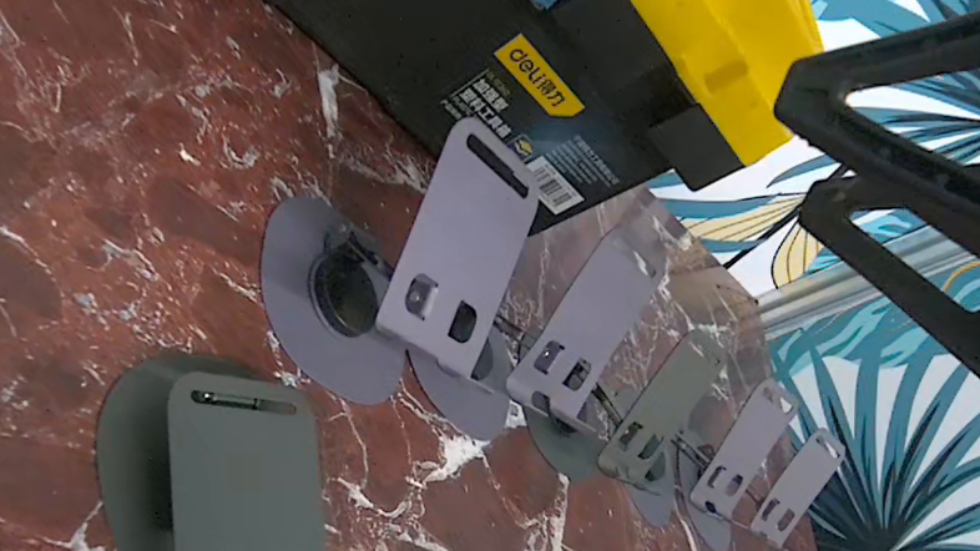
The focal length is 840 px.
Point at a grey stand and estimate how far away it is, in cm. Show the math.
Pixel: (205, 446)
Opposite edges: (110, 523), (320, 488)
Size in pixels = √((320 − 110)² + (523 − 488)²) = 213 px
True size ≈ 6.7 cm
Depth = focal length × true size / size in pixels = 840 × 6.7 / 213 = 26.4 cm
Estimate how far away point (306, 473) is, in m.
0.283
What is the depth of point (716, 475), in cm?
50.3
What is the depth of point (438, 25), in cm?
37.6
